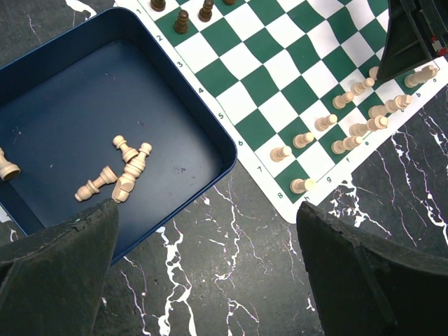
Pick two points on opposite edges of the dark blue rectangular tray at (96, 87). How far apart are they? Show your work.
Physical span ≈ 19.3 cm
Edge pixels: (25, 55), (159, 226)
Apparent span = √((159 - 25)² + (226 - 55)²) = 217 px
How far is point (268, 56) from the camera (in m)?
0.360
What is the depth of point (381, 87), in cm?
39.1
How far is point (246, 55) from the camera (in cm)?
35.4
